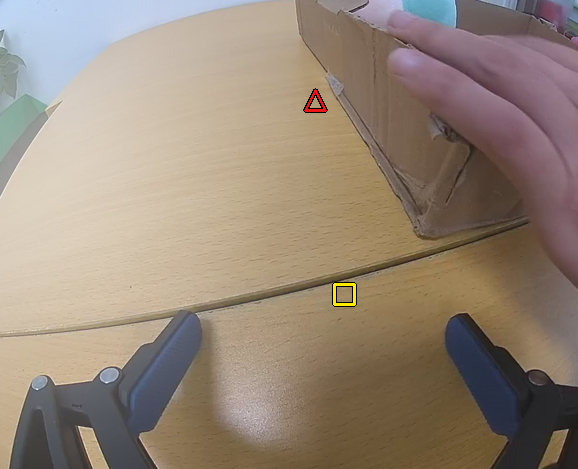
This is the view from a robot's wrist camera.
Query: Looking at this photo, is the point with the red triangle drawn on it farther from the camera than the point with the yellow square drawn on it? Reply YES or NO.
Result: YES
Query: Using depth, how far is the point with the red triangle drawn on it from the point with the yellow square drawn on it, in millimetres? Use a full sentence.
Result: A straight line from the point with the red triangle drawn on it to the point with the yellow square drawn on it would be 190 mm long.
